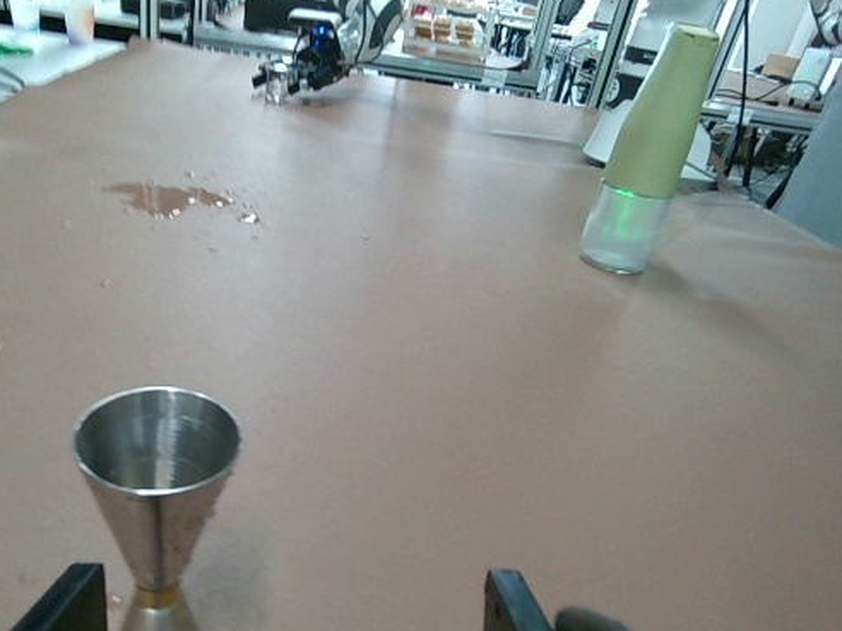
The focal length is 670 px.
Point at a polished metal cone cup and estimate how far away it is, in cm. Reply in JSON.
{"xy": [154, 448], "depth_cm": 21.3}
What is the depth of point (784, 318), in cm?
64.6
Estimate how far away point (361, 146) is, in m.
1.028
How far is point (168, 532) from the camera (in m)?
0.184
